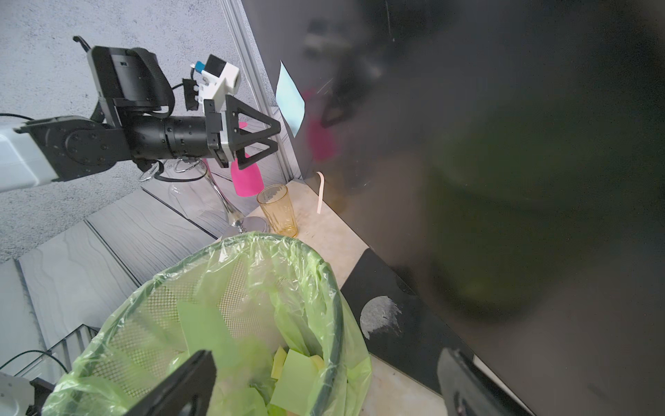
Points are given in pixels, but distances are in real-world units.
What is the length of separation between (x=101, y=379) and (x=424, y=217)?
31.5cm

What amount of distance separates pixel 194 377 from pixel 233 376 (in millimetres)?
290

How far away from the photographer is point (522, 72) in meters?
0.10

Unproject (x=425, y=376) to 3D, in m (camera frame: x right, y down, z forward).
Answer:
(0.149, 0.228, 0.357)

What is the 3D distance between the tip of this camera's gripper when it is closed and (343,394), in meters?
0.10

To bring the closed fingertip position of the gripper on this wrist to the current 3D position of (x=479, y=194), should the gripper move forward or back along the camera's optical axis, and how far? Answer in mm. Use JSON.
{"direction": "forward", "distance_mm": 43}

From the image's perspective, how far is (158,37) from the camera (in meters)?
0.53

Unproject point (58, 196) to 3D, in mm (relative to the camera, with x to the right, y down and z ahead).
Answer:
(-577, -42, 496)

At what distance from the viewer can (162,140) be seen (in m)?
0.30

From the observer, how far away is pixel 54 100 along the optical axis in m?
0.46

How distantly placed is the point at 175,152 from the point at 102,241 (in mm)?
433

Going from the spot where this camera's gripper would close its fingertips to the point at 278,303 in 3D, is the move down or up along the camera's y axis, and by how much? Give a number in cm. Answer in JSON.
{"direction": "down", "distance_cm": 6.2}

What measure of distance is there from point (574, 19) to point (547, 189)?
5.9 cm

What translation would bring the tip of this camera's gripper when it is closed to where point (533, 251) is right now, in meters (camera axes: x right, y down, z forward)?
(0.107, -0.034, 0.027)

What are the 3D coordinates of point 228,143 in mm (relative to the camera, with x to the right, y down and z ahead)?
(-131, -89, 304)

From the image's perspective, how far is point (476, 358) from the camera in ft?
1.16

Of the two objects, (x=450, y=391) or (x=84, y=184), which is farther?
(x=84, y=184)

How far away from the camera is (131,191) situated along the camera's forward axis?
1.910 feet

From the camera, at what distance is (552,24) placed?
0.08 m

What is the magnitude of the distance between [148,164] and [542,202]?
422mm

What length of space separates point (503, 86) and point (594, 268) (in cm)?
8.3

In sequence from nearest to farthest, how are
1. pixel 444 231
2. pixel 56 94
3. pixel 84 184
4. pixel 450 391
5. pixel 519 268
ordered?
pixel 450 391 < pixel 519 268 < pixel 444 231 < pixel 56 94 < pixel 84 184

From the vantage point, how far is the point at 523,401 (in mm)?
184

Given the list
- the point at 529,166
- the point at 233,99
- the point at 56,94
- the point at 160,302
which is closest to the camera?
the point at 529,166

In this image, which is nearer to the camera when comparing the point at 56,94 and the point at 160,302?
the point at 160,302

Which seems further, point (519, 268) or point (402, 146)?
point (402, 146)

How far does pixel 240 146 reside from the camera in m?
0.32
